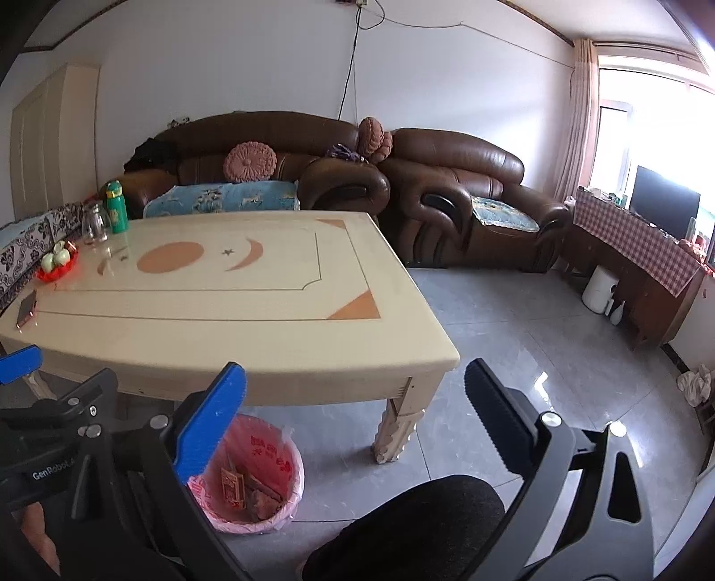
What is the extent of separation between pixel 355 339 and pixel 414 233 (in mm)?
1250

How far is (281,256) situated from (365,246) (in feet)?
0.804

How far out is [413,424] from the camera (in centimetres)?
56.2

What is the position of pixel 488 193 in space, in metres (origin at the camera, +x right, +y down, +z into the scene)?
(1.075, -0.780, 1.996)

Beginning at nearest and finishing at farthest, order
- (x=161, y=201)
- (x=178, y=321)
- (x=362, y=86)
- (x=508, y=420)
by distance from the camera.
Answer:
1. (x=508, y=420)
2. (x=178, y=321)
3. (x=161, y=201)
4. (x=362, y=86)

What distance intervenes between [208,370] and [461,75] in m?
2.704

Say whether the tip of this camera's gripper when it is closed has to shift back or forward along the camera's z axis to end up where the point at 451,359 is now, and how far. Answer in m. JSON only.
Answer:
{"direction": "forward", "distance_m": 0.305}

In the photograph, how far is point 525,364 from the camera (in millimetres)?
1055

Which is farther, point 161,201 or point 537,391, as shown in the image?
point 161,201

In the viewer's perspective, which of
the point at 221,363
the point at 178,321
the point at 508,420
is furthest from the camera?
the point at 178,321

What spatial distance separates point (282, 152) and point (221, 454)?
182.8 centimetres

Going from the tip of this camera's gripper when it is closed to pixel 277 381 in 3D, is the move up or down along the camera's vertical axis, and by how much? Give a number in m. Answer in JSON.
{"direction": "down", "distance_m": 0.105}

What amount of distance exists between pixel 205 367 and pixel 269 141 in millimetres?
1779

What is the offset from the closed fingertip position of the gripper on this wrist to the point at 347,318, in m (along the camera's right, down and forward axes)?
(-0.021, 0.020, 0.370)

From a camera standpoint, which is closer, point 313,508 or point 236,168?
point 313,508

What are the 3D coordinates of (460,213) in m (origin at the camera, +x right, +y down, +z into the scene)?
(0.616, -0.451, 1.546)

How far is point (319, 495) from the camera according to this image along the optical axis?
571 mm

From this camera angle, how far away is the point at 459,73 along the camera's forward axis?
175.7 centimetres

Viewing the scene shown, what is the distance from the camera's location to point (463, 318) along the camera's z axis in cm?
132.4

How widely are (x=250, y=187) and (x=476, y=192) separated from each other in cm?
166.9

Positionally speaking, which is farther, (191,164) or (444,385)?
(191,164)

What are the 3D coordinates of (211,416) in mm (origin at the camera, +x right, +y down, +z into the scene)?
(-54, 47, 82)

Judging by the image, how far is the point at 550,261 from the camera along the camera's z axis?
6.091 ft

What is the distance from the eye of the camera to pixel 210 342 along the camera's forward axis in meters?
0.403

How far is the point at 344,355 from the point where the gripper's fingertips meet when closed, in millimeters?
300

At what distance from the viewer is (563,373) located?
1.004 meters

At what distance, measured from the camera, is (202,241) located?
2.394 feet
